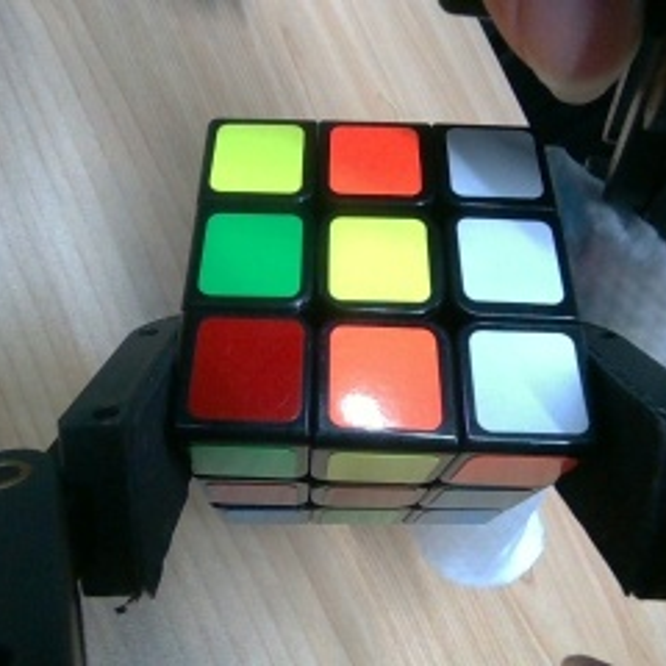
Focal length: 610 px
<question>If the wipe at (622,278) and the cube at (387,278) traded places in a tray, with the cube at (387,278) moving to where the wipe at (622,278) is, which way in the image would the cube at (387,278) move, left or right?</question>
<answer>Right</answer>
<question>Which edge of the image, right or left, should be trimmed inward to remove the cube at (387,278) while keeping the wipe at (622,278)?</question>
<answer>Left</answer>
